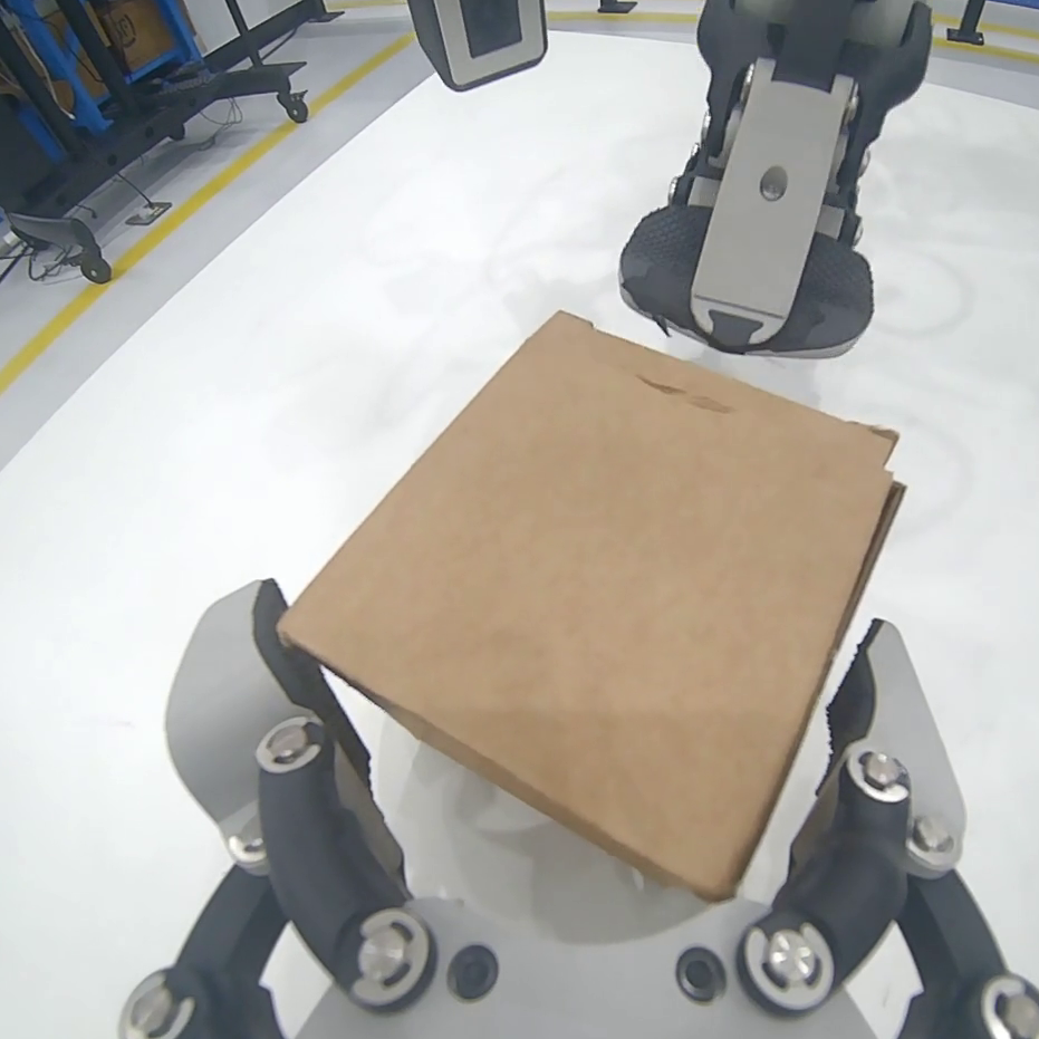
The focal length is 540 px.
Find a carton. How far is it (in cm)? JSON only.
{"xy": [602, 603], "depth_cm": 9.0}
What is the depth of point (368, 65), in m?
2.013
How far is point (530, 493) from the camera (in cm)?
10.2
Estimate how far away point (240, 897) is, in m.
0.072
